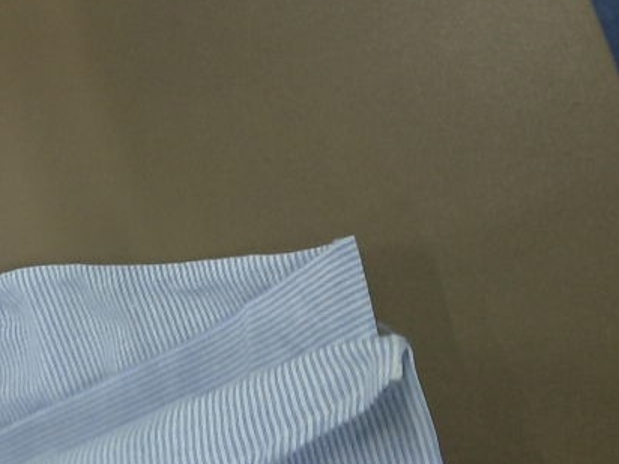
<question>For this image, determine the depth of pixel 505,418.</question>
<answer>It's roughly 232 millimeters from the lens.</answer>
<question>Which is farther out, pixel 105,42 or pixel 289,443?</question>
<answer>Pixel 105,42 is further away.</answer>
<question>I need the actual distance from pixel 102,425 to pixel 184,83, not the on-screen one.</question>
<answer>About 140 millimeters apart.</answer>
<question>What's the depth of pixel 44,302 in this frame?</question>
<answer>Roughly 279 millimeters from the viewpoint.</answer>
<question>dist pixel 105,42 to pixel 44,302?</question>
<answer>approx 113 millimeters</answer>
